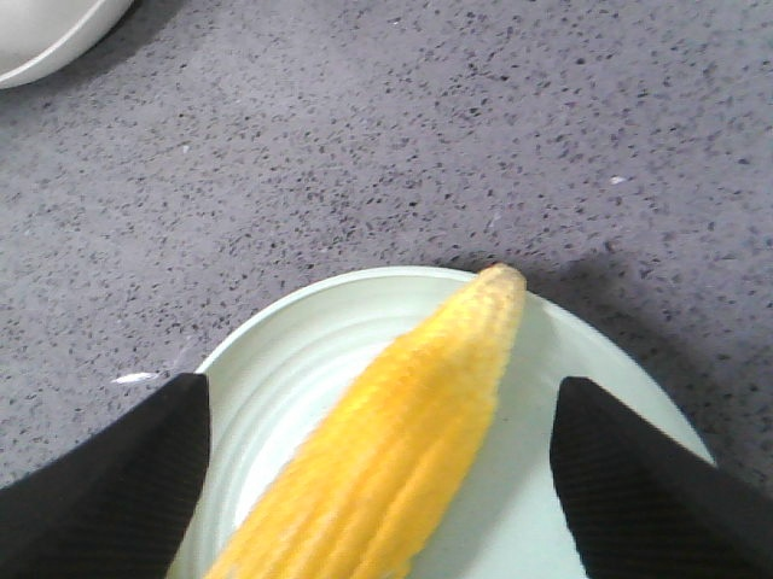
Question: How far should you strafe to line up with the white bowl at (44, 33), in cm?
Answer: 17.2 cm to the left

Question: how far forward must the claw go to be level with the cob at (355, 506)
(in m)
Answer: around 0.021 m

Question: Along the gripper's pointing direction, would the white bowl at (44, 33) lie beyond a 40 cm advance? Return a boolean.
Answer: false

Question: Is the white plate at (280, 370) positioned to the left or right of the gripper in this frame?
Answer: left

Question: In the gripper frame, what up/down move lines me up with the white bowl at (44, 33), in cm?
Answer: 7.4 cm up

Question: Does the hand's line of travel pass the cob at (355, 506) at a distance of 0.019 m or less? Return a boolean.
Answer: false

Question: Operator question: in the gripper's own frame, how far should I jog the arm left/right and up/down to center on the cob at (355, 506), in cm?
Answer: 0.7 cm to the left, 4.1 cm down

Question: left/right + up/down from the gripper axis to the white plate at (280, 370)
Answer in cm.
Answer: 3.5 cm to the left, 3.3 cm down

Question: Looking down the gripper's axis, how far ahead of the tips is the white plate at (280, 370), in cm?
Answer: around 7.5 cm

